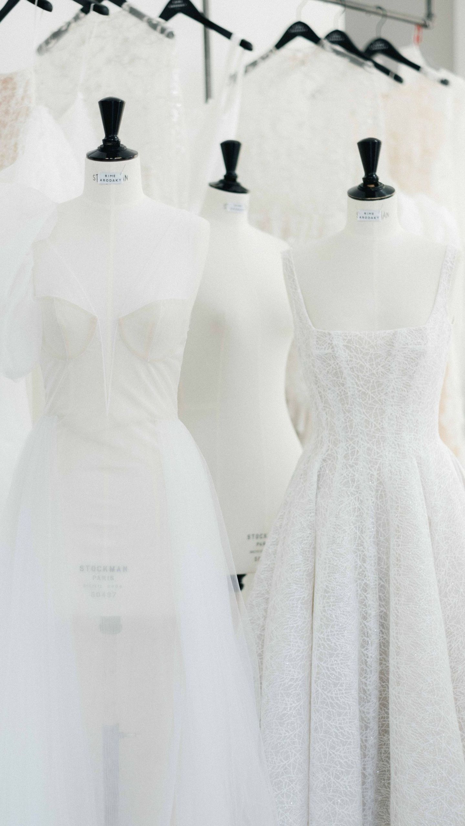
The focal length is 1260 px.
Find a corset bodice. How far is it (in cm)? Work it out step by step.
Pixel: (117, 324)
Endpoints: (78, 429), (158, 205)
Apparent size = √((158 - 78)² + (429 - 205)²) = 238 px
True size ≈ 40.9 cm
Distance from the camera = focal length × true size / apparent size = 1260 × 40.9 / 238 = 216.5 cm
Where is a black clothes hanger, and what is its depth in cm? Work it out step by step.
Pixel: (394, 55)
Endpoints: (368, 43), (449, 82)
Apparent size = √((449 - 368)² + (82 - 43)²) = 90 px
True size ≈ 21.8 cm
Distance from the camera = focal length × true size / apparent size = 1260 × 21.8 / 90 = 305.2 cm
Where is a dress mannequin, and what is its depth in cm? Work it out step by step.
Pixel: (242, 369)
Endpoints: (232, 141), (248, 571)
Apparent size = √((248 - 232)² + (571 - 141)²) = 430 px
True size ≈ 87.0 cm
Distance from the camera = focal length × true size / apparent size = 1260 × 87.0 / 430 = 254.9 cm
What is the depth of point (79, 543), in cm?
209.1
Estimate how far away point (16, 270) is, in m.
2.137
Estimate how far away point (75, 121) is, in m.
2.613
